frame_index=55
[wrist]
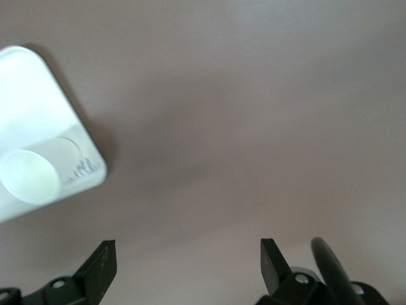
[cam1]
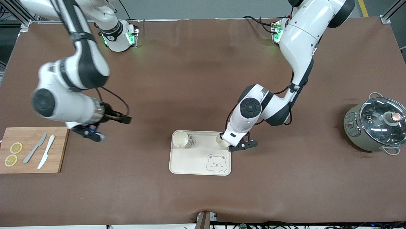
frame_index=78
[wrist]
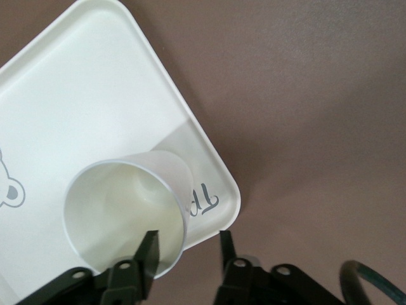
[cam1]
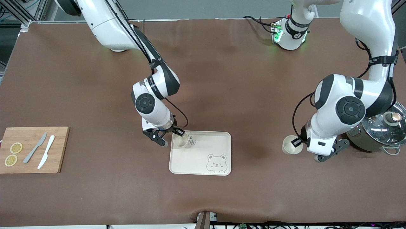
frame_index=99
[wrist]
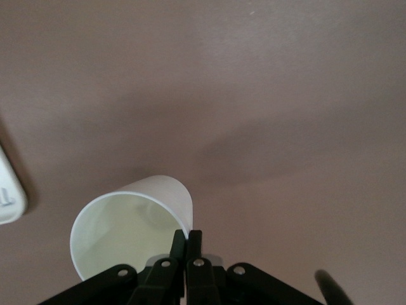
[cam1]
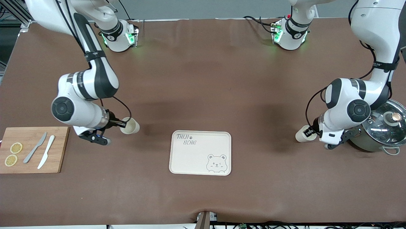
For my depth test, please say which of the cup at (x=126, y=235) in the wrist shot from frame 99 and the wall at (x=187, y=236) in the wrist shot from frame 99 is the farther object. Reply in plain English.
I think the cup.
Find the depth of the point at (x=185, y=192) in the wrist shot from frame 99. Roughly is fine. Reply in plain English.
It's about 23 cm away.
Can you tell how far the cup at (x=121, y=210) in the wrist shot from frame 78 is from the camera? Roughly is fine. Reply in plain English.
20 cm, roughly.
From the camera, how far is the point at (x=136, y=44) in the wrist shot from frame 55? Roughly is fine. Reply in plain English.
I'd say 32 cm.
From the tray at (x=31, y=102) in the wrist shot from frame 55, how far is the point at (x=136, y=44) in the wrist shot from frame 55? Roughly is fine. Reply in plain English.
Estimated: 18 cm.
